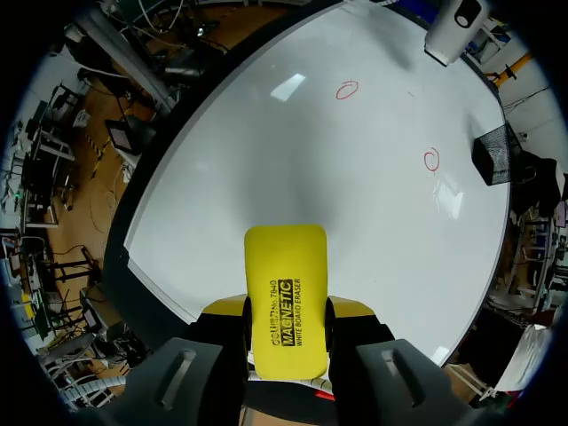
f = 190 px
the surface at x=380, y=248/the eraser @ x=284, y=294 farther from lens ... the surface at x=380, y=248
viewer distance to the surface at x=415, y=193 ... 8 inches
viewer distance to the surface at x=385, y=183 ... 8 inches
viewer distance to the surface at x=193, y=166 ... 8 inches
